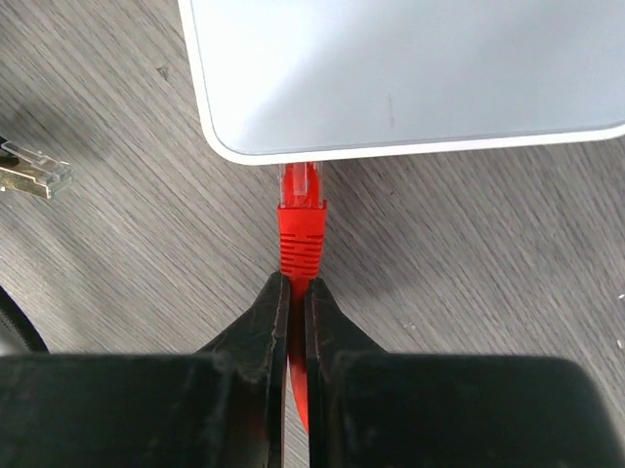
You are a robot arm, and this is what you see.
Weighing the point at (165,71) against the point at (16,253) for camera distance, the nearer is the point at (165,71).
The range from the camera to the point at (496,126) is 3.9 inches.
In camera coordinates, the point at (594,155) has a depth of 4.9 inches.
The distance from the camera to the point at (195,246) is 5.8 inches.
